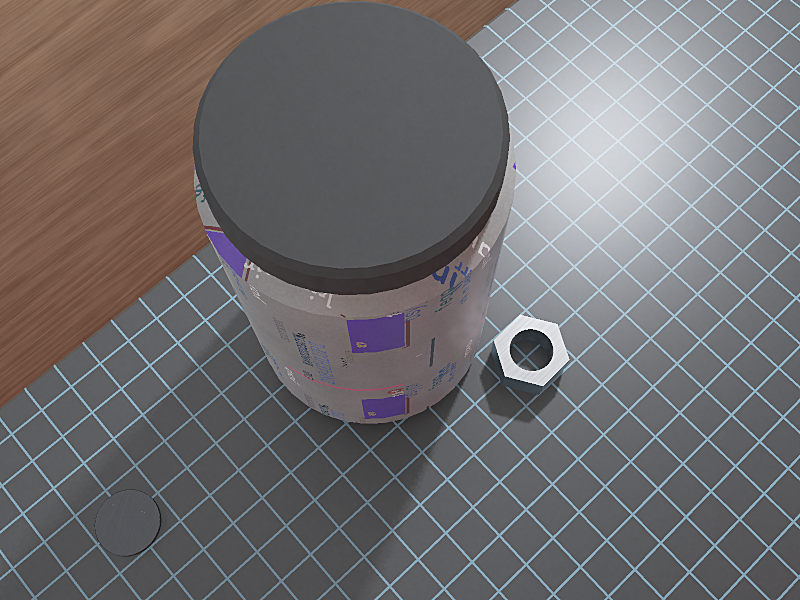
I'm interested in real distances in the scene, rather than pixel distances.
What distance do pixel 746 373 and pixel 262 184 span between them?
8.87 inches

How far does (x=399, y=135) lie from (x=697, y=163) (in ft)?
0.68

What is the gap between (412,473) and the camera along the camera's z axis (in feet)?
1.17

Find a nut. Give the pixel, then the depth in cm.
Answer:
[535,334], 36.7 cm

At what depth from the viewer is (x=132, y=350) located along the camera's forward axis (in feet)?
1.23

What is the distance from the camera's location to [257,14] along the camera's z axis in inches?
27.68

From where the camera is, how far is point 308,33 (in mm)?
249

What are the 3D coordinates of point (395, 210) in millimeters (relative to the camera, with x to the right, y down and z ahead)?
(-1, -22, 231)

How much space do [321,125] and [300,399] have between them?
0.480 feet

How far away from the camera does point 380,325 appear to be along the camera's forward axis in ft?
0.82

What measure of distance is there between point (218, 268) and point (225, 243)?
142mm

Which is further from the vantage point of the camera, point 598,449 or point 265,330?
point 598,449

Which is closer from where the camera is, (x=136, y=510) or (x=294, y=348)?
(x=294, y=348)

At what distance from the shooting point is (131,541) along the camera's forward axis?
34.6 centimetres

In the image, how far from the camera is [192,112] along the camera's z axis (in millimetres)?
736

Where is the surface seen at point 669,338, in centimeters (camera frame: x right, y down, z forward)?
(10.8, 1.5, 37.4)

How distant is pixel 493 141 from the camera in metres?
0.24

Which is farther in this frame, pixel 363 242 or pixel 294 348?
pixel 294 348
